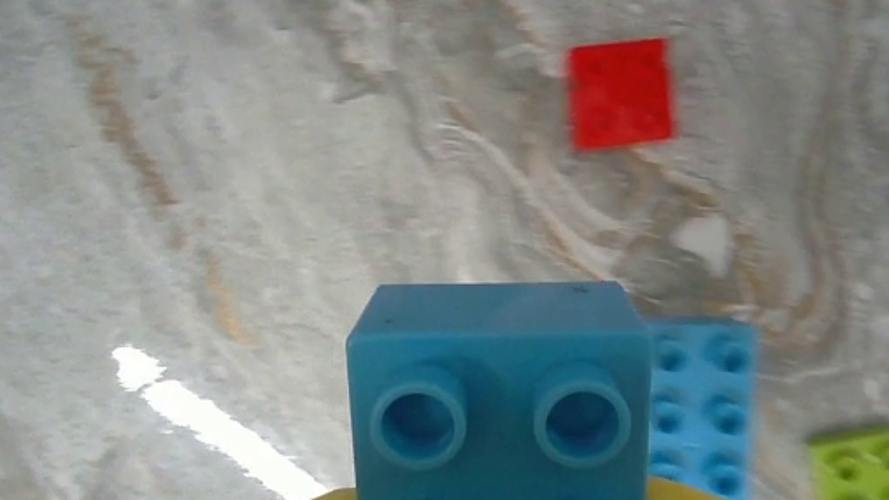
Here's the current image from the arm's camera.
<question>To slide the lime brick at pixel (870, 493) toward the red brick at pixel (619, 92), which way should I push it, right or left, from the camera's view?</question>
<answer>left</answer>
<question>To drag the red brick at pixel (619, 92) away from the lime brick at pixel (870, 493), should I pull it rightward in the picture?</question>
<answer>no</answer>
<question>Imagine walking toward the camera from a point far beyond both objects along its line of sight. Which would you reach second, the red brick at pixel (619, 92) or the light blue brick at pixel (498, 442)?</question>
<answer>the light blue brick</answer>
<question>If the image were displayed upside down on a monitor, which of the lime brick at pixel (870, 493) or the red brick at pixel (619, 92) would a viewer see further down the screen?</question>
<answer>the red brick</answer>
